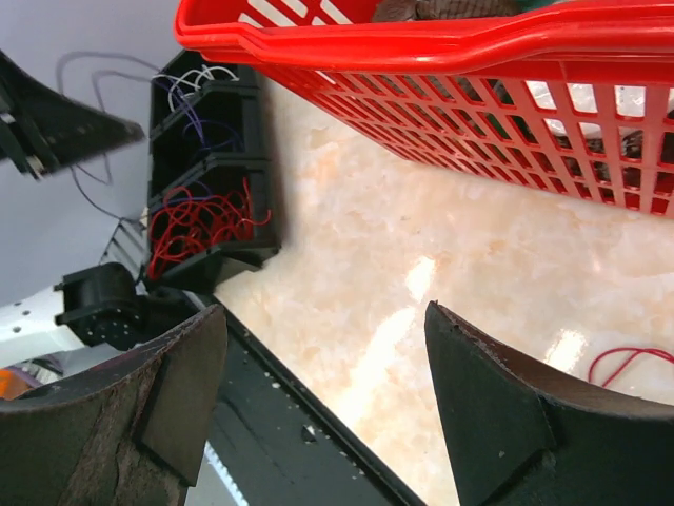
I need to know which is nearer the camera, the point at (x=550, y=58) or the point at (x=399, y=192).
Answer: point at (x=550, y=58)
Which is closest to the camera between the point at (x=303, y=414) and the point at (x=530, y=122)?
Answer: point at (x=530, y=122)
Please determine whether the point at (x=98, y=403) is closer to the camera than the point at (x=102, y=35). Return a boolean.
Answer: true
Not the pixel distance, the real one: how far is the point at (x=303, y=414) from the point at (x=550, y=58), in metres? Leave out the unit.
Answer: 0.380
